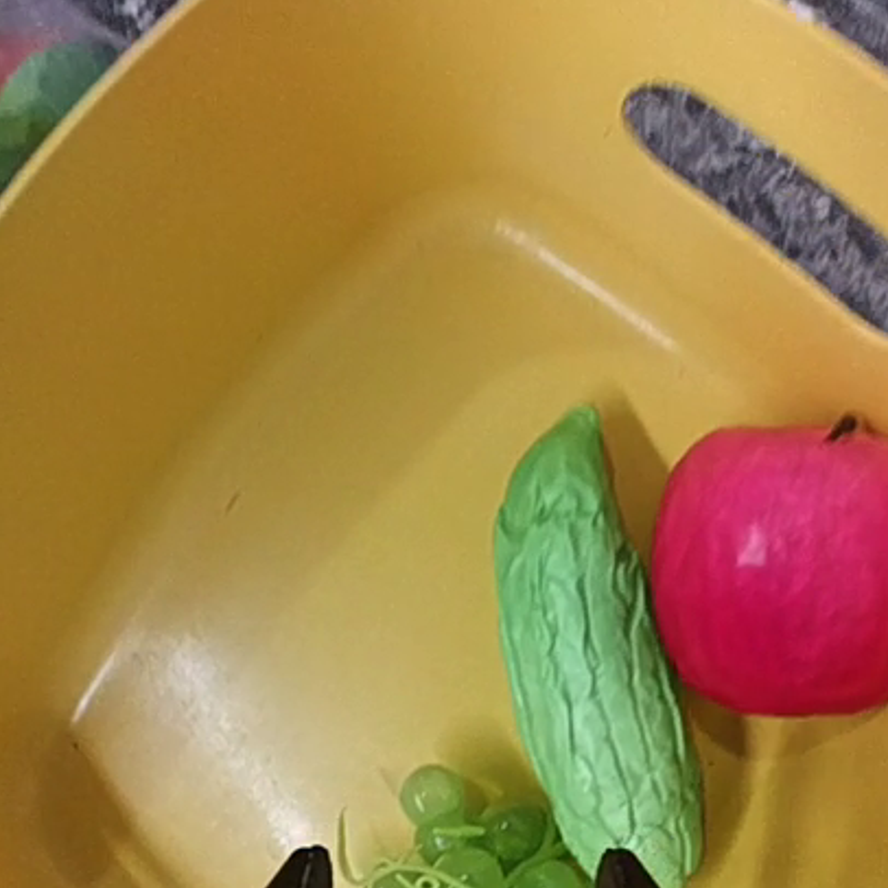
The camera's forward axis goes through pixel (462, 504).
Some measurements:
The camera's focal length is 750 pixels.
How is the cucumber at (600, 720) positioned relative to the gripper's fingertips? Answer with x, y, z in metres, where the camera axes are x right, y down, z forward.
(0.032, -0.002, 0.074)

